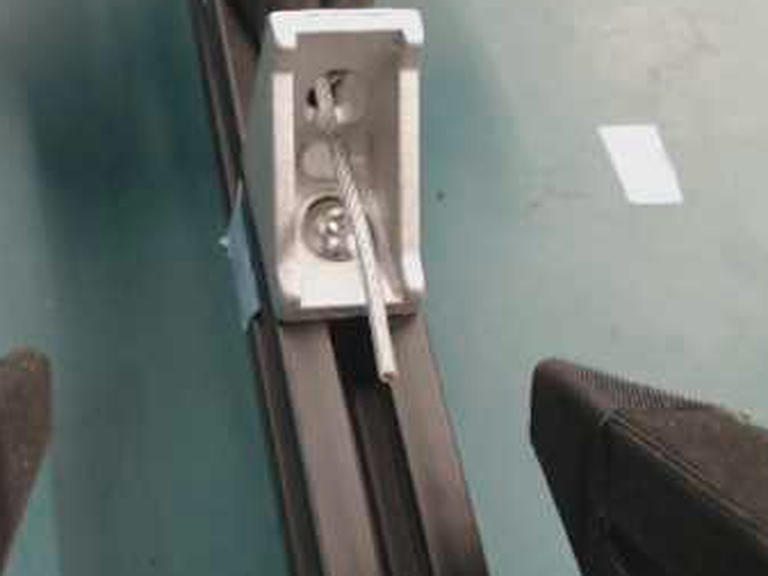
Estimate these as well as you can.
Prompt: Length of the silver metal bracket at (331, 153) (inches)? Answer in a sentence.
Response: Lengthwise, the silver metal bracket at (331, 153) comes in at around 1.4 inches.

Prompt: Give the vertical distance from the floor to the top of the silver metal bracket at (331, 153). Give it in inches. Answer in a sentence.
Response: Measured up from the floor, the highest point of the silver metal bracket at (331, 153) is at 2.5 inches.

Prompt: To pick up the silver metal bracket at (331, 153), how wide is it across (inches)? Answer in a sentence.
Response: For the silver metal bracket at (331, 153), the width is 0.9 inches.

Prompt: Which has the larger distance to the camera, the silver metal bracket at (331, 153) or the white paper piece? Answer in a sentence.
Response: Ranking the silver metal bracket at (331, 153) and the white paper piece by depth, the farther comes out as the white paper piece.

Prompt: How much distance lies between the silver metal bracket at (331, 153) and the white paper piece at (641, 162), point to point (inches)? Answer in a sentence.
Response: The distance separating the silver metal bracket at (331, 153) and the white paper piece at (641, 162) is roughly 3.4 inches.

